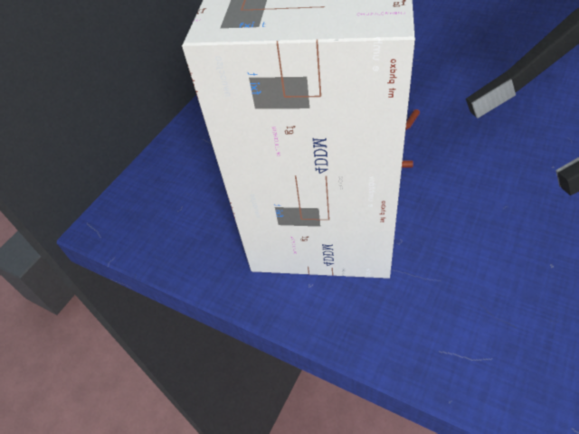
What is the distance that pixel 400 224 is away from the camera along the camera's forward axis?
14.22 inches

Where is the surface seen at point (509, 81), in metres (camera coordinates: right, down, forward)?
(0.125, -0.077, 0.276)

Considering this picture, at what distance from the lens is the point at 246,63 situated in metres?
0.212

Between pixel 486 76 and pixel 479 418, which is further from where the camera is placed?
pixel 486 76

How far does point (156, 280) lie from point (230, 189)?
4.50 inches

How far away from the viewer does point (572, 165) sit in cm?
21.9

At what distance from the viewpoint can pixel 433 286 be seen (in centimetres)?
32.6

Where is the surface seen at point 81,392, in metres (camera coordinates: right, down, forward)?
(-0.530, 0.449, 1.238)

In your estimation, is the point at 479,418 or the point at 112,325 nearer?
the point at 479,418

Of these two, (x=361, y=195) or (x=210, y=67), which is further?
(x=361, y=195)

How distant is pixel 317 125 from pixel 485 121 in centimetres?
24.7

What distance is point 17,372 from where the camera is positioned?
4.236 ft

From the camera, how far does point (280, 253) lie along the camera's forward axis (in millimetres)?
325

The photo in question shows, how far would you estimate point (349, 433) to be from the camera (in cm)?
111.0

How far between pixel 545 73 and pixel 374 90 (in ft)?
1.056

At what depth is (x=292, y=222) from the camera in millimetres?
297

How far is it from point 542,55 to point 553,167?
132 millimetres
